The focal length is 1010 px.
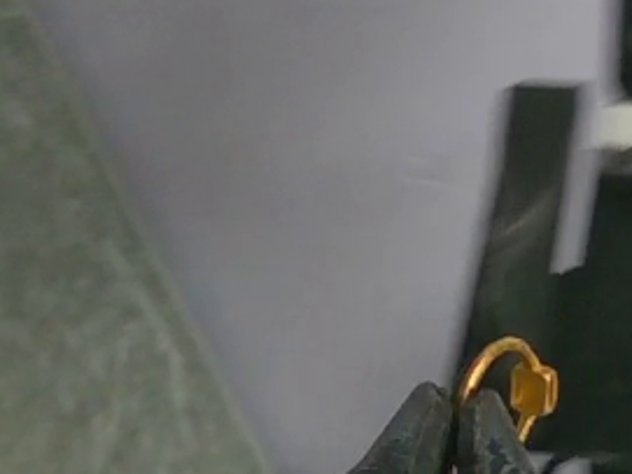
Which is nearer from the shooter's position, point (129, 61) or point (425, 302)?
point (425, 302)

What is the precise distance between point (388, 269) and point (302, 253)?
7.0 cm

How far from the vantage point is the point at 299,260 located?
798 millimetres

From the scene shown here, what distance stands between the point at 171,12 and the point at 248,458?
13.45 inches

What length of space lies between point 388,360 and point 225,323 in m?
0.137

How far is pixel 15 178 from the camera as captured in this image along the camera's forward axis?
0.685 meters

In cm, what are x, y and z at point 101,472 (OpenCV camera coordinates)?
(-12.3, 14.0, 62.0)

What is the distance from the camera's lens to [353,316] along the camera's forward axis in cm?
78.8

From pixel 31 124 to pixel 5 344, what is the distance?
0.184 meters

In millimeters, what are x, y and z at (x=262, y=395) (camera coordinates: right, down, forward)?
(-40, 128, 826)

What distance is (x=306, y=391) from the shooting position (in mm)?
813

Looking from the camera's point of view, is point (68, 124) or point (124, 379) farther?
point (68, 124)

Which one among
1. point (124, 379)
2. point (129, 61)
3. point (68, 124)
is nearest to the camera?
point (124, 379)

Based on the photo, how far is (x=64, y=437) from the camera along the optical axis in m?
0.611

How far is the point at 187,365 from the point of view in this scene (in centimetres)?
74.8

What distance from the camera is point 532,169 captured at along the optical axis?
0.242 m

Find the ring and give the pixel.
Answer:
(525, 384)

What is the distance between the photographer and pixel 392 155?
75.6 cm
